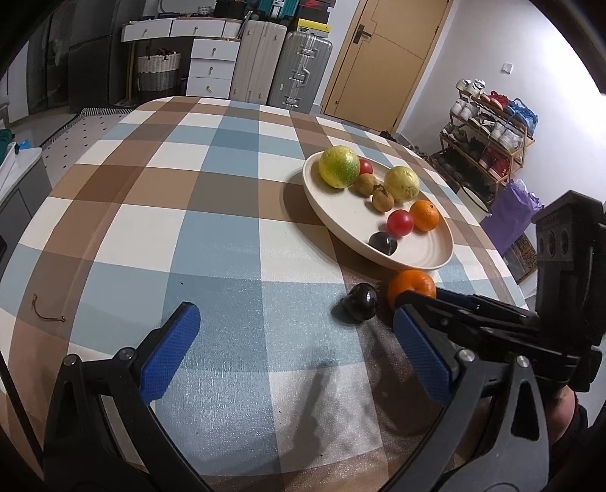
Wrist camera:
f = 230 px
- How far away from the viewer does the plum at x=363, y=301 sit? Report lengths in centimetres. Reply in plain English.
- Along the camera's viewing axis, the plum at x=363, y=301 is 14.7 cm out.
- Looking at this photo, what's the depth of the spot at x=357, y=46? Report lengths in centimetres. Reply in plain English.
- In this image, the depth of the spot at x=357, y=46 is roughly 158.7 cm.
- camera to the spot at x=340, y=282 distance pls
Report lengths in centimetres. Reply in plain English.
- The camera sees the spot at x=340, y=282 at a depth of 18.0 cm.
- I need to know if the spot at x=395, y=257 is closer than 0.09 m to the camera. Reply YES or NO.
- NO
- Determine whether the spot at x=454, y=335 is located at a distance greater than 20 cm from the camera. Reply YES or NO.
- NO
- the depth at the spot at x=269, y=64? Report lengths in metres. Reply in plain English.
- The spot at x=269, y=64 has a depth from the camera of 1.327 m.
